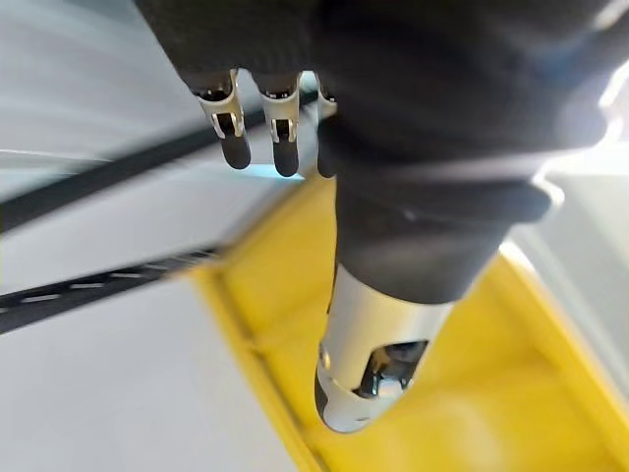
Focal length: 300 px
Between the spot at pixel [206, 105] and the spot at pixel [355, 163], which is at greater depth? The spot at pixel [206, 105]
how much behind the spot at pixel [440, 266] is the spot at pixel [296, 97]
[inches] Roughly 2.8 inches
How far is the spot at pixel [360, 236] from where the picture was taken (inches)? Roughly 3.1 inches
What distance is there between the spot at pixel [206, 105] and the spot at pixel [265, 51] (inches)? Roughly 3.4 inches
